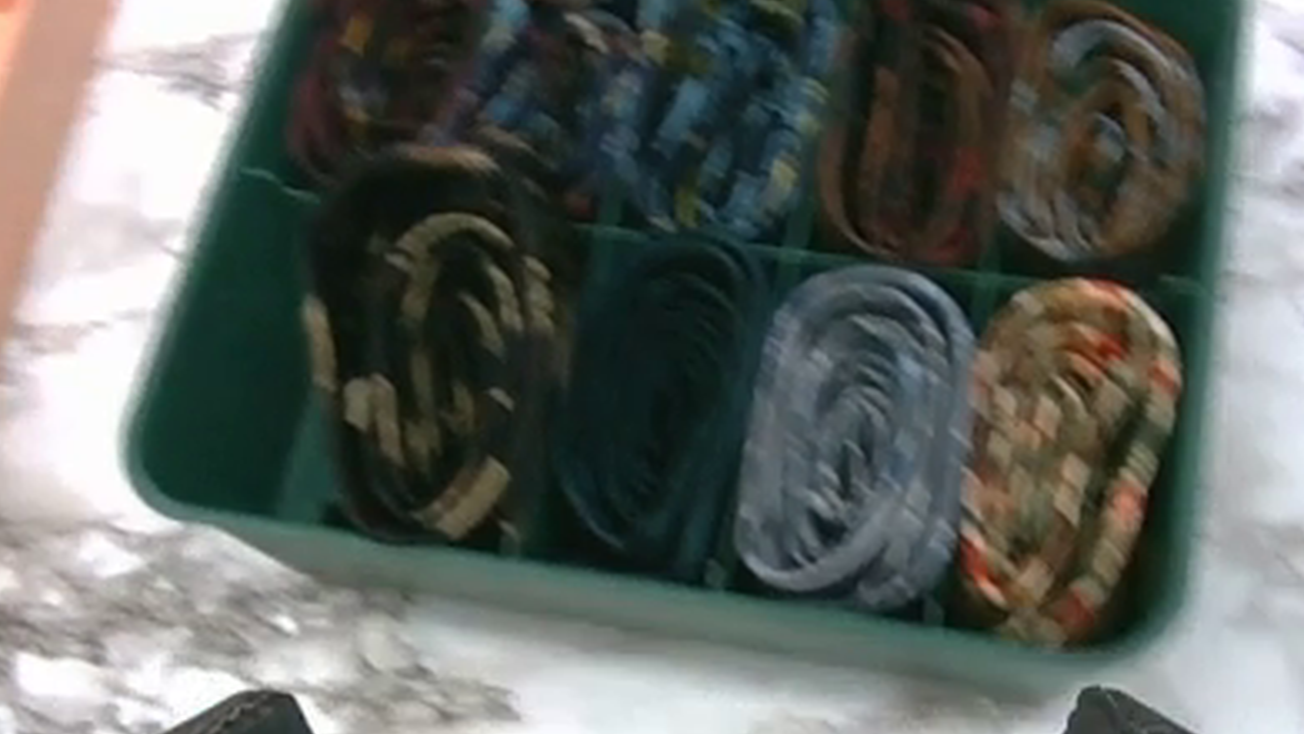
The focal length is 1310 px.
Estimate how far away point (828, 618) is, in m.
0.346
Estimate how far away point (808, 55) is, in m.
0.424
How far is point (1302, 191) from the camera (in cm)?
46.3
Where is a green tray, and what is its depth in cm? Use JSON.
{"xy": [228, 432], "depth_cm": 42.3}
